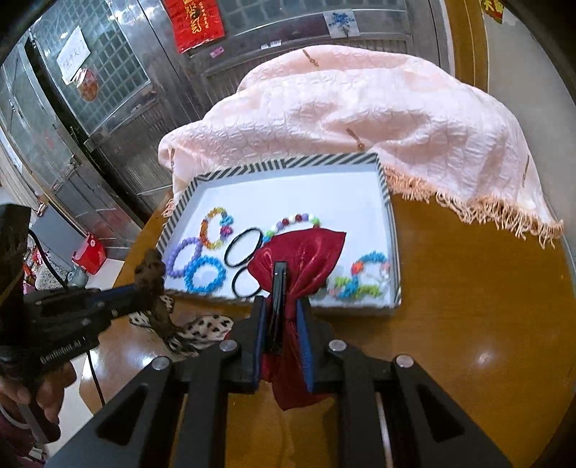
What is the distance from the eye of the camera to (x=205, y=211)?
0.377 meters

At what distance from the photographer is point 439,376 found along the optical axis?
142 mm

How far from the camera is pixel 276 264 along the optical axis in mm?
129

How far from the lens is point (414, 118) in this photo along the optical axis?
219 mm

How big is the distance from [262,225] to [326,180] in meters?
0.122

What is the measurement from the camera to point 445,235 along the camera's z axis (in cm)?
22.3

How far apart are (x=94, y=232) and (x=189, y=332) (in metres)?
2.666

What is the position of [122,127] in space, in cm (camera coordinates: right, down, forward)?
(-72.5, -54.8, 72.5)

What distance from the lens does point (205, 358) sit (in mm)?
70

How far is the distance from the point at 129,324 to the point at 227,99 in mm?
513

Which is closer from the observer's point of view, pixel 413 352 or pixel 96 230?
pixel 413 352

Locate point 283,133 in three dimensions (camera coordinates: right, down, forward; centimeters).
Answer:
(0.9, -18.3, 32.5)

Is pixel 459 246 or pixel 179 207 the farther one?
pixel 179 207

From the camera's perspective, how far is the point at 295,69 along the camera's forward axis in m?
0.410

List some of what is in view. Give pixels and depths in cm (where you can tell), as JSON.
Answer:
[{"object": "blue bead bracelet", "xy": [205, 275]}, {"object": "glossy round wooden table", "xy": [486, 324]}, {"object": "red satin hair bow", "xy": [302, 252], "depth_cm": 13.2}, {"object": "purple bead bracelet", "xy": [182, 256]}, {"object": "pink fringed cloth", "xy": [360, 108], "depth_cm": 27.3}, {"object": "multicoloured bead bracelet", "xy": [216, 229]}]

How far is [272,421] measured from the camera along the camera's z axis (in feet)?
0.549

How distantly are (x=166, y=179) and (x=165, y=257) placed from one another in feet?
2.803

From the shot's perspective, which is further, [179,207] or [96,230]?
[96,230]
